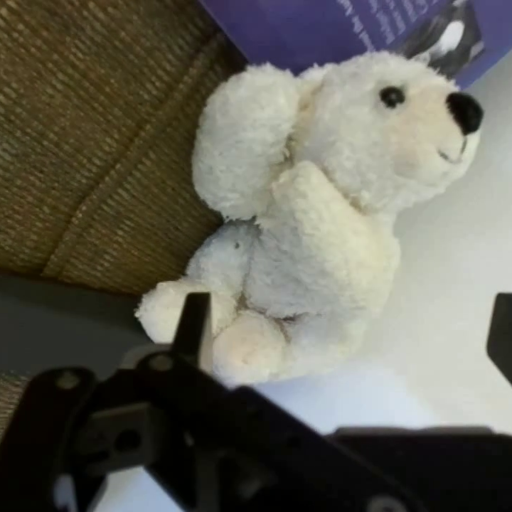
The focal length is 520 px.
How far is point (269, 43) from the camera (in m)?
0.20
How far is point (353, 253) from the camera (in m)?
0.20
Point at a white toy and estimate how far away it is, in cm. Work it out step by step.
Location: (324, 241)
Edges: (195, 146), (396, 268)
Apparent span = sqrt((396 - 195)**2 + (268 - 146)**2) = 235 px
Real span ~ 9.7 cm
Depth = focal length * real span / apparent span = 520 * 9.7 / 235 = 21.5 cm
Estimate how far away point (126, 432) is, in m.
0.11
